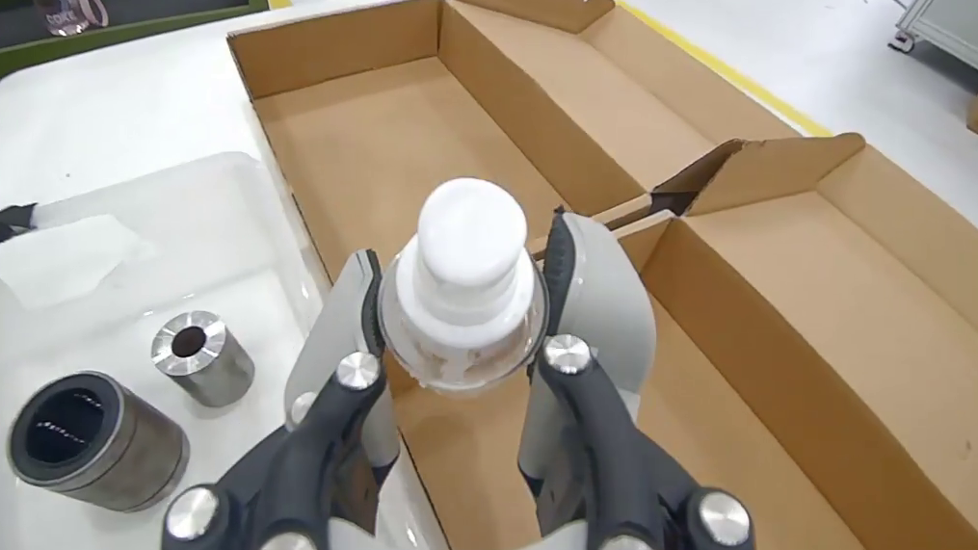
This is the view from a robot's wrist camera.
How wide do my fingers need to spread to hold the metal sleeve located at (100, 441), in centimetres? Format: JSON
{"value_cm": 5.5}
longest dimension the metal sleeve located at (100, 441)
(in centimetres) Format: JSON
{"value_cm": 8.1}
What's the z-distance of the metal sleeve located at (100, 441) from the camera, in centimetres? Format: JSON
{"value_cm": 19.0}
